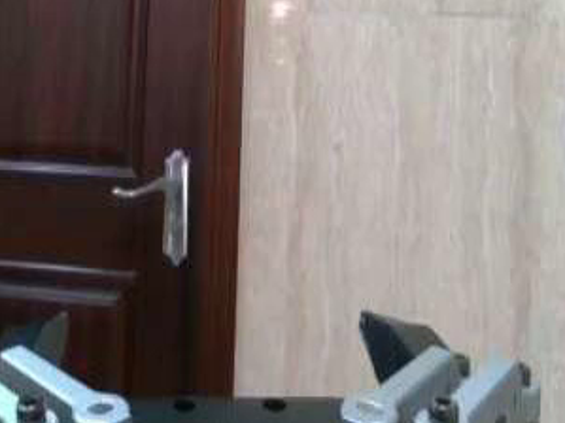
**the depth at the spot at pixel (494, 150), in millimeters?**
The distance from the camera to the spot at pixel (494, 150) is 977 millimeters.

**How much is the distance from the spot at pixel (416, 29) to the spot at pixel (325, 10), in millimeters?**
Taking depth into account, the spot at pixel (416, 29) and the spot at pixel (325, 10) are 140 millimeters apart.

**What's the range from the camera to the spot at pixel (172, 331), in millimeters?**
The range from the camera to the spot at pixel (172, 331) is 1062 millimeters.

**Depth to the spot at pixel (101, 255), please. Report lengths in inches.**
Measured from the camera, the spot at pixel (101, 255) is 41.7 inches away.

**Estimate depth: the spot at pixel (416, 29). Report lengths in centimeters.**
The z-distance from the camera to the spot at pixel (416, 29) is 97.8 centimeters.

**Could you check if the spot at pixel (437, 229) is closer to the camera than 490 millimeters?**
no

